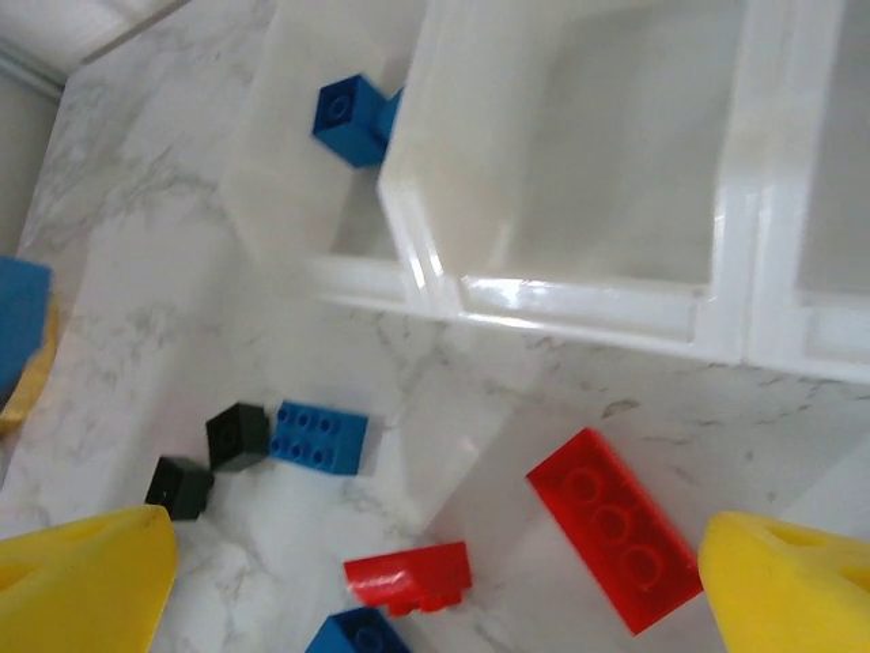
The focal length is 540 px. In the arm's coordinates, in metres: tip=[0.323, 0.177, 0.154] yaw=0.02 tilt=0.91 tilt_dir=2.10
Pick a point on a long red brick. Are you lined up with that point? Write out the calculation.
Long red brick: pixel (615, 528)
Going straight down, the gripper lands at: (618, 527)
Error right in the image: about -0.002 m
Error up in the image: about 0.000 m
Image right, in the arm's axes = (cos(yaw), sin(yaw)) = (cos(0.02), sin(0.02)) = (1.000, 0.020)
Image up, in the arm's axes = (-sin(yaw), cos(yaw)) = (-0.020, 1.000)
Move = error right * image right + error up * image up = -0.002 * (1.000, 0.020) + 0.000 * (-0.020, 1.000) = (-0.002, 0.000) m
Target = tip + move = (0.323, 0.177) + (-0.002, 0.000) = (0.321, 0.177) m
Length of the move = sqrt((-0.002)^2 + 0.000^2) = 0.002 m
Lined up (within 0.02 m)? 0.002 < 0.02, so yes
